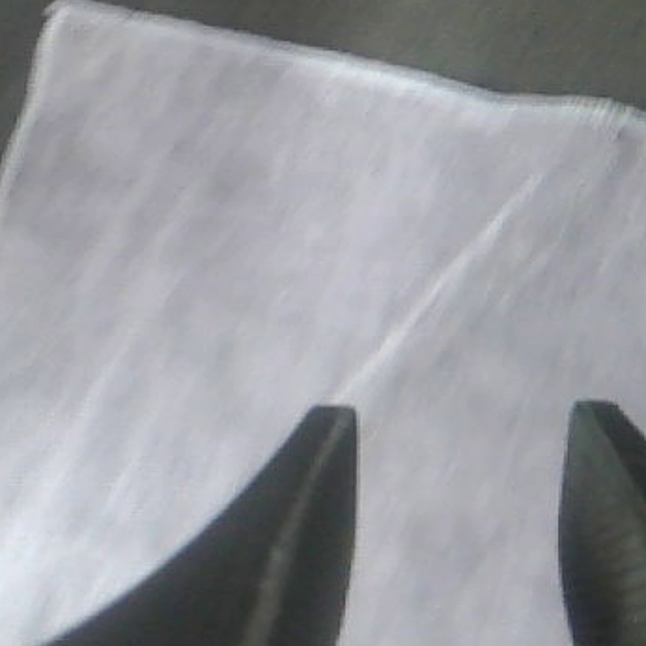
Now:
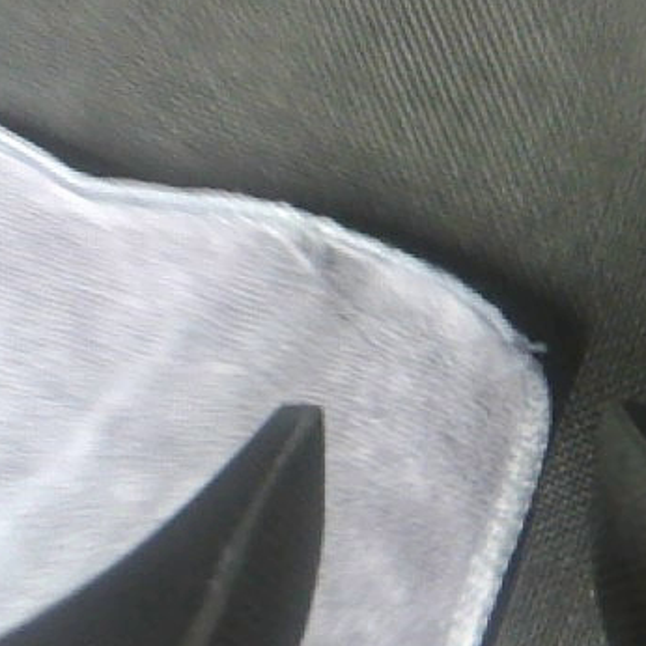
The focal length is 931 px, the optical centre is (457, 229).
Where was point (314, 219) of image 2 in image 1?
[596, 100]
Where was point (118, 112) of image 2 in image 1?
[492, 57]
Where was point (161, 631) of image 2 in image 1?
on the gripper
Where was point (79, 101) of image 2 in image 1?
[471, 53]
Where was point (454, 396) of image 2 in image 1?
out of view
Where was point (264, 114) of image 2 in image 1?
[569, 53]
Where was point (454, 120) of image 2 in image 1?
out of view
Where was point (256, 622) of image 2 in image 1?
on the gripper
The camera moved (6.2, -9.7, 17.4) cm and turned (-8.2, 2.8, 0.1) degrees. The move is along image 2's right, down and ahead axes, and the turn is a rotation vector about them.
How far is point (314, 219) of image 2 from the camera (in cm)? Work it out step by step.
Match in image 1: (596, 100)
Lens distortion: small
With the camera's turn undone = (596, 100) rotated by (8.2, -2.8, -0.1) degrees = (553, -39)
Disparity in y = -39 − 219 = -258 px
Pixels from centre = -39 − 229 = -268 px
Depth = (focal length × move down − pixels from centre × move ahead) / disparity = (931 × (-9.7) − (-268) × 17.4) / (-258) = (-9030.7 − (-4663.2)) / (-258) = -4367.5 / (-258) = 16.9 cm
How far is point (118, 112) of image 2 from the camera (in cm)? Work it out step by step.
Match in image 1: (492, 57)
Lens distortion: small
With the camera's turn undone = (492, 57) rotated by (8.2, -2.8, -0.1) degrees = (446, -85)
Disparity in x = 446 − 118 = 328 px
Pixels from centre = 446 − 457 = -11 px
Depth = (focal length × move right − pixels from centre × move ahead) / disparity = (931 × 6.2 − (-11) × 17.4) / 328 = (5772.2 − (-191.4)) / 328 = 5963.6 / 328 = 18.2 cm
